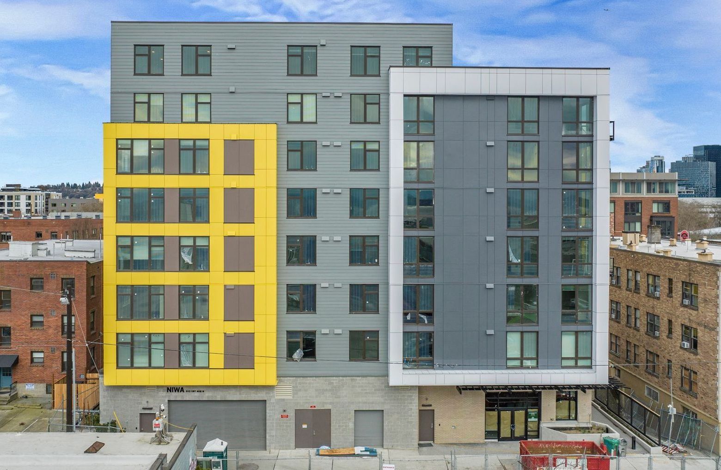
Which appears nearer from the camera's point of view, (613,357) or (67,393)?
(67,393)

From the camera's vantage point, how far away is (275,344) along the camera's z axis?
26.3m

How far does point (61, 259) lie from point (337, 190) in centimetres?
2138

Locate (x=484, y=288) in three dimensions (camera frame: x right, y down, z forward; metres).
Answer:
(6.58, 2.84, 26.20)

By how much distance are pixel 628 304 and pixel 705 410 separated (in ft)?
32.3

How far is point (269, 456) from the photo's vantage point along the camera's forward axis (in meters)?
25.9

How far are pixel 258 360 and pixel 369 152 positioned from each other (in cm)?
1260

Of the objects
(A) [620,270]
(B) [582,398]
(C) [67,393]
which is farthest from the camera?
(A) [620,270]

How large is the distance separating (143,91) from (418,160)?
50.1 feet

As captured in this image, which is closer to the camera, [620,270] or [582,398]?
[582,398]

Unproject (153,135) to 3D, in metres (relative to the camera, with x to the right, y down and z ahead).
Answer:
(-10.89, -5.25, 25.92)

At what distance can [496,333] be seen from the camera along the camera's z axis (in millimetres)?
26297

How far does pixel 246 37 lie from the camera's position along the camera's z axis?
26.6 meters

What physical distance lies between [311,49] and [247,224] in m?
10.1

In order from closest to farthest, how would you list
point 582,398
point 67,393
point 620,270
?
point 67,393, point 582,398, point 620,270

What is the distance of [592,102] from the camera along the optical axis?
26.3m

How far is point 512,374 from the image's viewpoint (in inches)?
1024

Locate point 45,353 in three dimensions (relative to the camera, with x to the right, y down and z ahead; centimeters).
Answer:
(-2175, 814, 3394)

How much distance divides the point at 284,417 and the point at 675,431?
2234 centimetres

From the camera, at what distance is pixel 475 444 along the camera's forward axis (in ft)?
89.3

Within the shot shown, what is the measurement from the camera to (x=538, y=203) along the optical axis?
26.2 meters

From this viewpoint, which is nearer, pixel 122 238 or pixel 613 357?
pixel 122 238

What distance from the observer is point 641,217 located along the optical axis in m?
73.4
